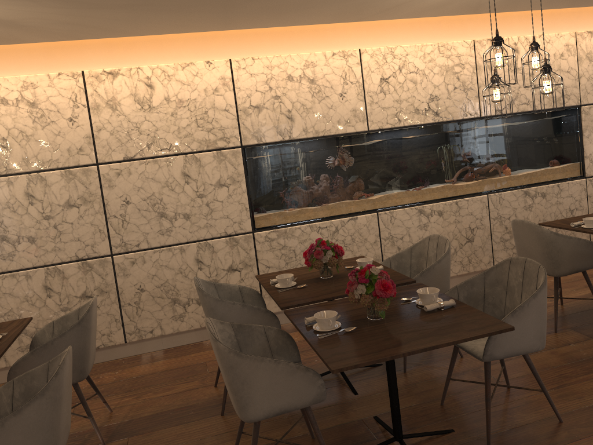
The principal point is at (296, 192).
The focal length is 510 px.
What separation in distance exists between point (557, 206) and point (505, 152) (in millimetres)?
875

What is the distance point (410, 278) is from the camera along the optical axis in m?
3.35

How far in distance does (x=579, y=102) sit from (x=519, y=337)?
387 cm

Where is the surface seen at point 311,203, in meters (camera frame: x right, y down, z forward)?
(0.15, 0.10, 4.88)

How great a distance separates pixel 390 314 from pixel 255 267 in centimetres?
221

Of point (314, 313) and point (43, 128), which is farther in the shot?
point (43, 128)

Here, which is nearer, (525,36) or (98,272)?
(98,272)

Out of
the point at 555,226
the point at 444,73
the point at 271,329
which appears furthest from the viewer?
the point at 444,73

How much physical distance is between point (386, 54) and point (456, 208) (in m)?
1.71

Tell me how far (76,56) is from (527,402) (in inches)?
165

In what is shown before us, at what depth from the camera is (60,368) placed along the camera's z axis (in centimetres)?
222

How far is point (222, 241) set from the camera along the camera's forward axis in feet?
15.3

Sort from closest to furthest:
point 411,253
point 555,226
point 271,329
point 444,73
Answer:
1. point 271,329
2. point 411,253
3. point 555,226
4. point 444,73

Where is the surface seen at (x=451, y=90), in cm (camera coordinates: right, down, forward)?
(156, -103, 516)

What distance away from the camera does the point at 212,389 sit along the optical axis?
12.2 feet

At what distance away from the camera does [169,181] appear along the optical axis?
4514 millimetres

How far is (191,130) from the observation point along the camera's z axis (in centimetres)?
453

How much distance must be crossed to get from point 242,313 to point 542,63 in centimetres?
264

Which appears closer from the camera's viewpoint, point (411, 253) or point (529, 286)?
point (529, 286)

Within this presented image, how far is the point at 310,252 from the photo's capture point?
140 inches

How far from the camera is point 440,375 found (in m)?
3.50

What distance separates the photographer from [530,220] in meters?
5.48

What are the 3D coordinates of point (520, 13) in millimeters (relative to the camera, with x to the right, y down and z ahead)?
(2330, -1869, 5338)
